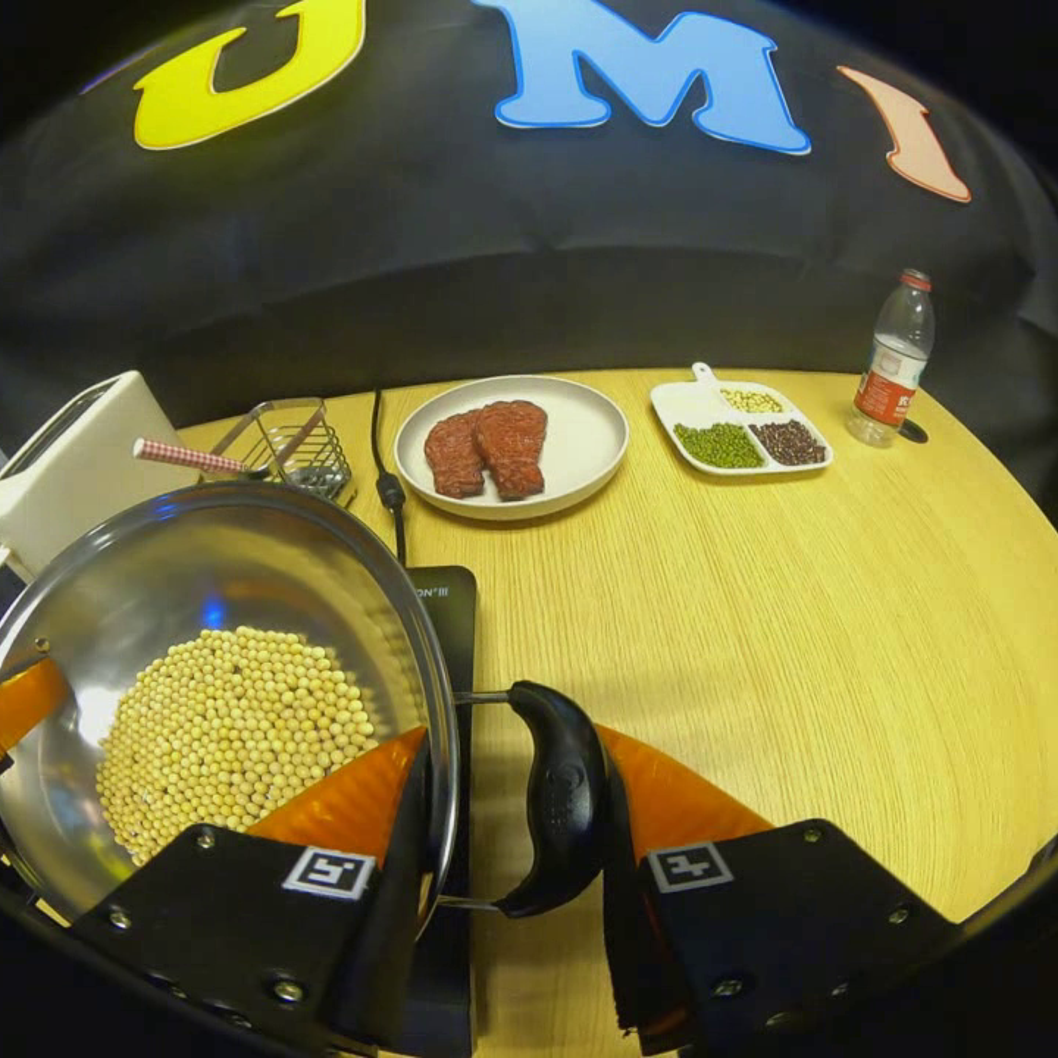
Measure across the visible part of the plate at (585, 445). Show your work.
True span ≈ 20.5 cm
Edge pixels: (394, 447), (625, 447)
Apparent span = 625 − 394 = 231 px
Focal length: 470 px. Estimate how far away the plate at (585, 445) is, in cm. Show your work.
Depth = focal length × true span ÷ apparent span = 470 × 20.5 ÷ 231 = 41.7 cm
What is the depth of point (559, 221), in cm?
37.1
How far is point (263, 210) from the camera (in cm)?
33.1
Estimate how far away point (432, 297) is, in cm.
44.2
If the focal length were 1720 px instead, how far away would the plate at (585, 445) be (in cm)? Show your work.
Depth = focal length × true span ÷ apparent span = 1720 × 20.5 ÷ 231 = 152.6 cm
